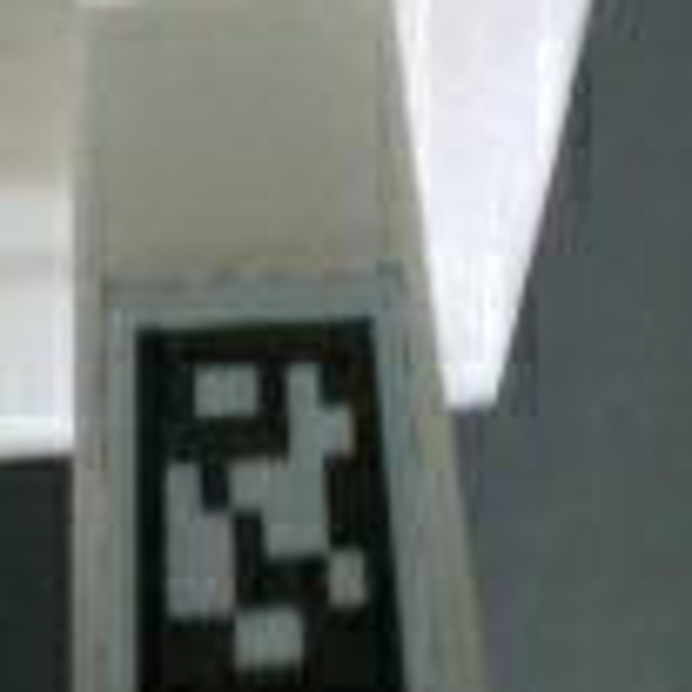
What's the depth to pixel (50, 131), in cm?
I'd say 13.7 cm.
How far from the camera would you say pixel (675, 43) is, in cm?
The depth is 18.1 cm.
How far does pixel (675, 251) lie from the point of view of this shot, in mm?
203 mm.
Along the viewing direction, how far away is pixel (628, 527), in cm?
23.9 cm or so.
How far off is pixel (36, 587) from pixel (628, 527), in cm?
Close to 12.7 cm.
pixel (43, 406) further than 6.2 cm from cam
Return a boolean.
true
